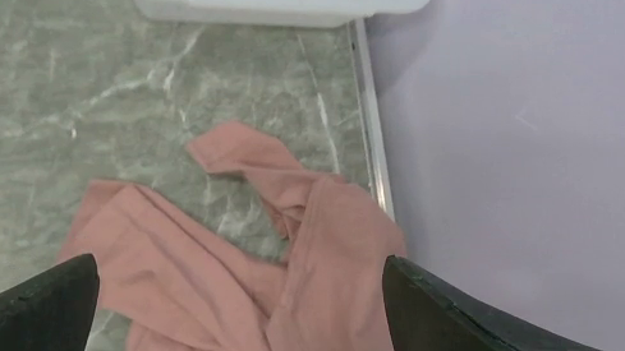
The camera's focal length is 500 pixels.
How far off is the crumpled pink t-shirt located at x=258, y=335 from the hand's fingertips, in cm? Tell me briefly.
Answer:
Something like 24.9 cm.
